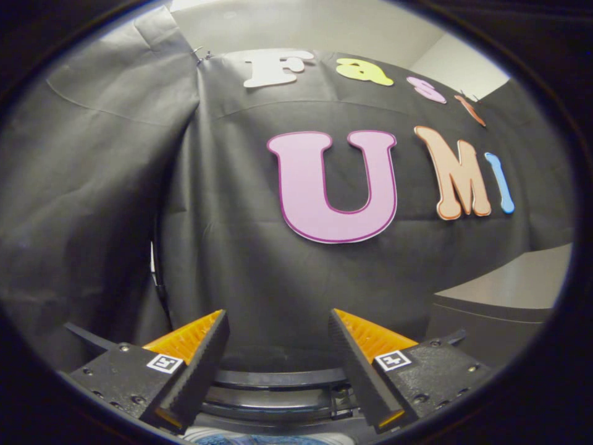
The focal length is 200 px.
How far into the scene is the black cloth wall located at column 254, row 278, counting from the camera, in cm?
It's about 33.6 cm away.
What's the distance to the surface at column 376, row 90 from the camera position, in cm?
45.1 cm, roughly.
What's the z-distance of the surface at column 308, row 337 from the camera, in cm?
Approximately 31.4 cm.
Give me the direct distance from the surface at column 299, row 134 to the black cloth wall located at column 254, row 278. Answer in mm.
roughly 336 mm
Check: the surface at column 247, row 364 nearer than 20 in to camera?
Yes
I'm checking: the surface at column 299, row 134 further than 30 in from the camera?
No
